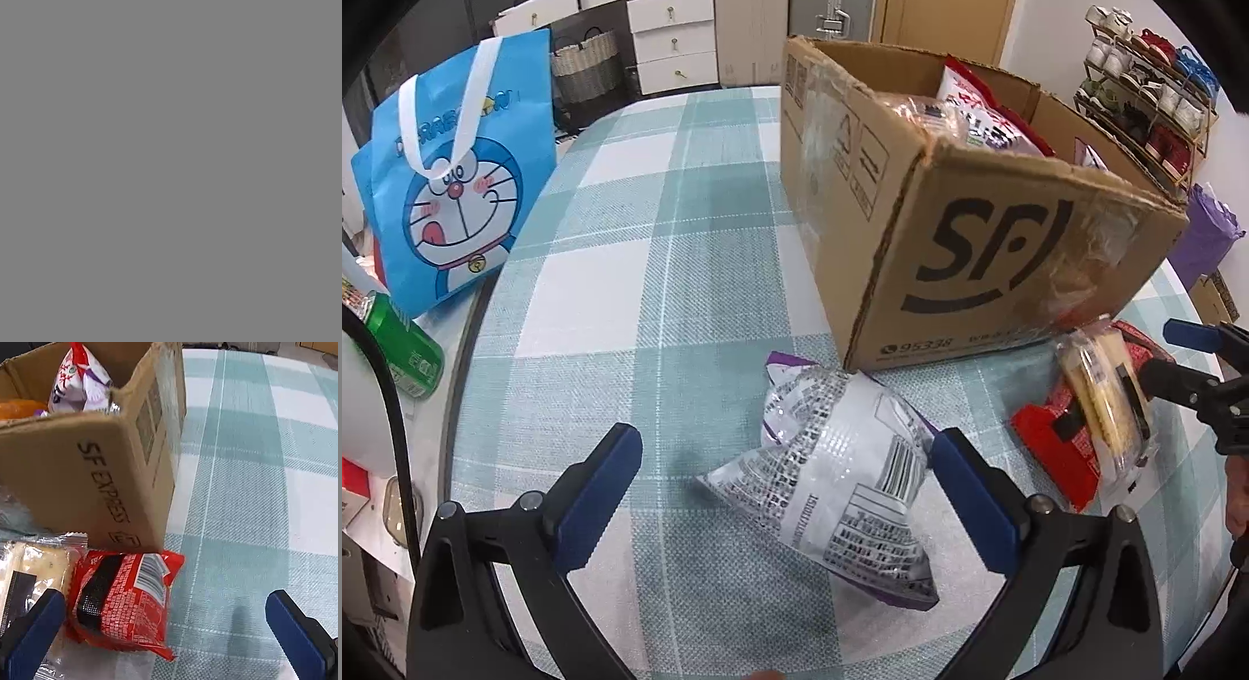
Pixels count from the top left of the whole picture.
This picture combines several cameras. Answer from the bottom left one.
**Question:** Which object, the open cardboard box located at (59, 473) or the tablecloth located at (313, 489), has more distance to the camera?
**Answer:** tablecloth

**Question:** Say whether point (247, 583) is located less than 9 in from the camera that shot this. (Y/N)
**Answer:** Y.

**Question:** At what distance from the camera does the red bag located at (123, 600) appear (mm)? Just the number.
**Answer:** 118

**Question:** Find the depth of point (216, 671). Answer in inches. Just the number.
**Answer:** 5.1

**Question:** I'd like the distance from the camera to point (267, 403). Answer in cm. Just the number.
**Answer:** 27.1

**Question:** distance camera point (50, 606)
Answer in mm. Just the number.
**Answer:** 91

